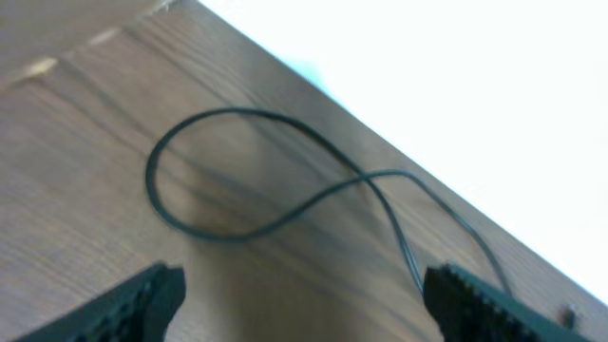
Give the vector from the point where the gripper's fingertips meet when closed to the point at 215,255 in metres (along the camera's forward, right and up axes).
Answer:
(0.117, -0.062, -0.024)

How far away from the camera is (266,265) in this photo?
221 mm

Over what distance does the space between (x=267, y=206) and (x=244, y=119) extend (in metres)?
0.079

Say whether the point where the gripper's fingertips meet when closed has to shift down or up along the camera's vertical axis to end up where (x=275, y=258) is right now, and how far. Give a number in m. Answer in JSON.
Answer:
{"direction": "down", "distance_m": 0.030}

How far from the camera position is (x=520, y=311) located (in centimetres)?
6.5

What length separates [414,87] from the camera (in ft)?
0.813

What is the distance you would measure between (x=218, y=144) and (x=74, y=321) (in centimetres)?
19.5

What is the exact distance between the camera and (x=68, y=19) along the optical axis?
0.229 meters

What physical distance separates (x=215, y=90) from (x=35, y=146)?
0.431 ft

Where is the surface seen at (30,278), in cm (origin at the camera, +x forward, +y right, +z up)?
(17.6, -15.9, -6.2)

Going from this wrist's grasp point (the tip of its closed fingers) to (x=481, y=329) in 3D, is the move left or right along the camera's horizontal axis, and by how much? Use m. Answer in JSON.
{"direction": "right", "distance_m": 0.043}

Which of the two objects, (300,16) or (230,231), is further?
(300,16)

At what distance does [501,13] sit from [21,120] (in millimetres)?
318

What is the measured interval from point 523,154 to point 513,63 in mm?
79

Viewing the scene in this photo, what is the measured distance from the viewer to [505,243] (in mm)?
297

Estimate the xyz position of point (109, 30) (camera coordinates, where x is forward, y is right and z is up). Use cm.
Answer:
(25.3, -16.3, 11.7)

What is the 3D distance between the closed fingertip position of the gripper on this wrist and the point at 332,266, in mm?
147

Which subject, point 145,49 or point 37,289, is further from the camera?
point 145,49

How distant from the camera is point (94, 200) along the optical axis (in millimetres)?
203

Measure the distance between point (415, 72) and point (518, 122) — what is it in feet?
0.270

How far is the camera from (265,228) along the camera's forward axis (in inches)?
9.11

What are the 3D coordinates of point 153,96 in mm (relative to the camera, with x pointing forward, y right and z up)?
(246, -123, 60)

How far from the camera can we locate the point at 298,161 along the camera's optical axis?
0.264m

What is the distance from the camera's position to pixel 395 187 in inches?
11.18

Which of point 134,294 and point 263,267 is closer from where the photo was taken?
point 134,294

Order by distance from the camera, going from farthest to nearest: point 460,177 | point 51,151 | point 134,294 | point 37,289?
point 460,177
point 51,151
point 37,289
point 134,294

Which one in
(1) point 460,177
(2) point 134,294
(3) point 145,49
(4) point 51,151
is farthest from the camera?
(1) point 460,177
